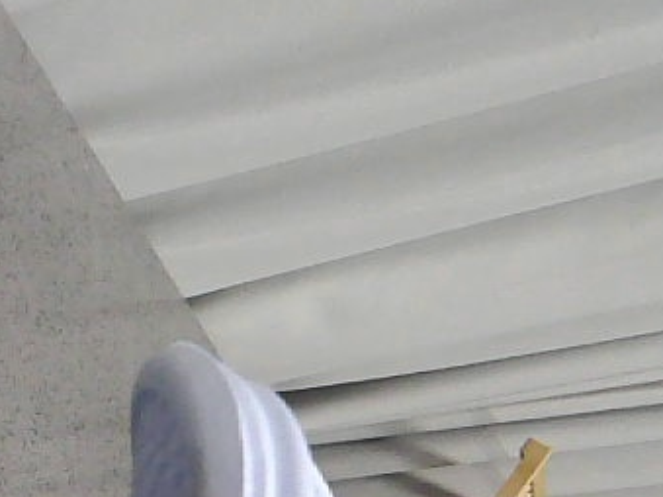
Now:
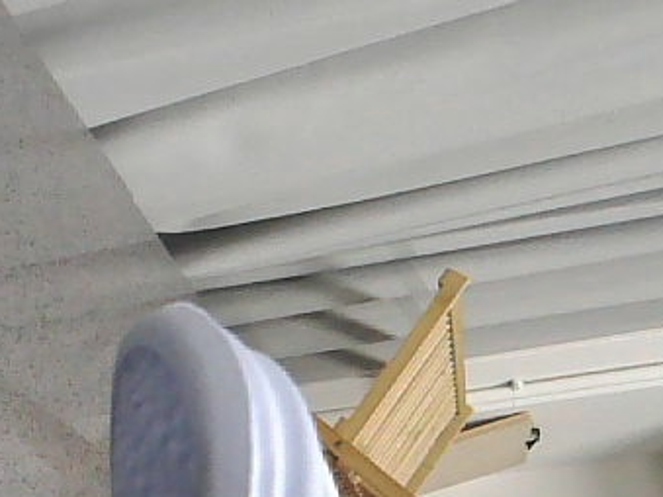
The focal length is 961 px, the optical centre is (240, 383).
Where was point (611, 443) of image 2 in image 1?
out of view
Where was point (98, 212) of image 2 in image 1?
hidden
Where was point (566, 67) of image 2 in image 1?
[648, 253]
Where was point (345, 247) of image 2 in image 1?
[425, 413]
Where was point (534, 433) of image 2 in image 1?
out of view
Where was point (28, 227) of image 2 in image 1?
[127, 393]
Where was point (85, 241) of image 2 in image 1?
hidden
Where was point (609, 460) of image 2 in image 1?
out of view
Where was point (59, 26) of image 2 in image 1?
[165, 209]
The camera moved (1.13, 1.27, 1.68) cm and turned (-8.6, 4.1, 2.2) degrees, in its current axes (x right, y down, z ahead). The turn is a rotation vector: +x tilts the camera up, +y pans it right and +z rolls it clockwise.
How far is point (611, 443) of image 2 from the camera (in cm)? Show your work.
Same point in image 1: out of view, so can't triangulate
Depth ≈ 169.9 cm
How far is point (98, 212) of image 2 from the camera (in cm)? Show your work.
Same point in image 1: hidden, so can't triangulate
Depth ≈ 71.5 cm
